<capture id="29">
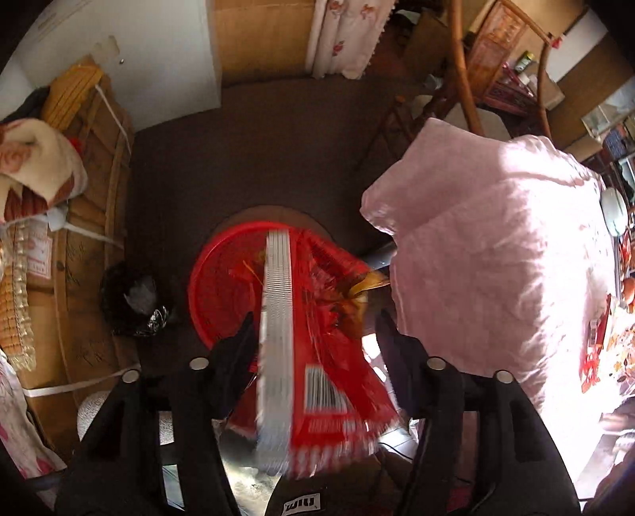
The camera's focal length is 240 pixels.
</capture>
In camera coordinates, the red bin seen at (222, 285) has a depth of 392 mm.
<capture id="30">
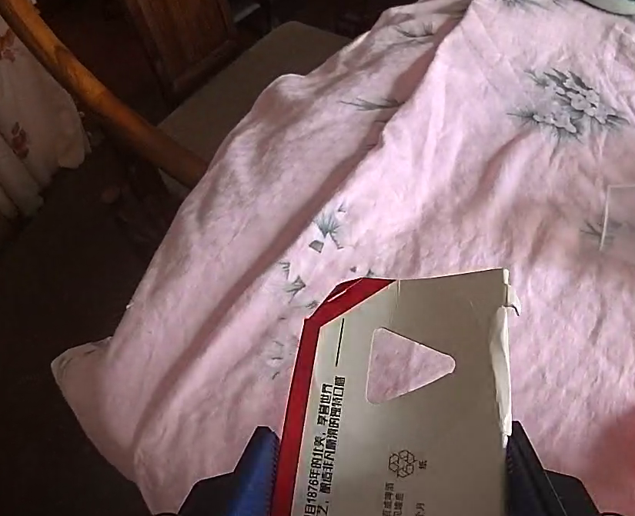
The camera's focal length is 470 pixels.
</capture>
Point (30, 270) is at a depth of 1252 mm.
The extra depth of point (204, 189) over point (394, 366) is 59 mm.
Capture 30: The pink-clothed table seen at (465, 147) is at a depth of 308 mm.
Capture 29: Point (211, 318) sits 330 mm from the camera.
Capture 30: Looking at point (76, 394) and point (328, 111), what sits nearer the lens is point (76, 394).
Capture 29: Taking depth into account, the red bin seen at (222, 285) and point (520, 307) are 425 mm apart.
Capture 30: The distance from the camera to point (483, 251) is 263 mm.
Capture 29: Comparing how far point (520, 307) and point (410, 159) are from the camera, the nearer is point (520, 307).
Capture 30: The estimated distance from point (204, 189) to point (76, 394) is 145 mm.
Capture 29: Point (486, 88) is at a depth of 564 mm.
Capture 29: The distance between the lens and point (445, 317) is 288 mm.
